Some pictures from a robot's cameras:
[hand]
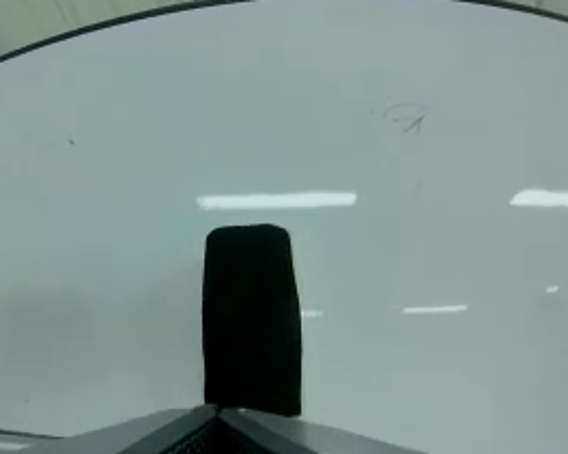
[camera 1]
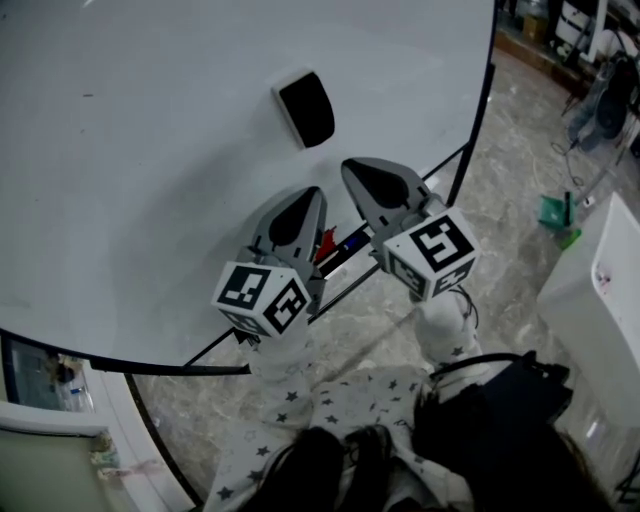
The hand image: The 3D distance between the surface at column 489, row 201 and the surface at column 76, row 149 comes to 36.1 cm.
